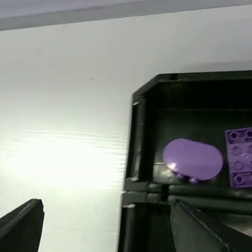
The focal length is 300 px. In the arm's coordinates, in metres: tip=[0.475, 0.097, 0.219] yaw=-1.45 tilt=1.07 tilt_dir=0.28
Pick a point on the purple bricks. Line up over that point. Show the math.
Purple bricks: pixel (244, 158)
Where the gripper would land: (157, 215)
Error right in the image ≈ 0.095 m
Error up in the image ≈ 0.057 m
Image right, in the arm's axes = (cos(yaw), sin(yaw)) = (cos(-1.45), sin(-1.45)) = (0.121, -0.993)
Image up, in the arm's axes = (-sin(yaw), cos(yaw)) = (0.993, 0.121)
Move = error right × image right + error up × image up = 0.095 × (0.121, -0.993) + 0.057 × (0.993, 0.121) = (0.068, -0.087) m
New position = tip + move = (0.475, 0.097) + (0.068, -0.087) = (0.543, 0.010) m
Length of the move = √(0.068² + (-0.087)²) = 0.110 m
Lined up before the move (within 0.02 m)? 0.110 ≥ 0.02, so no
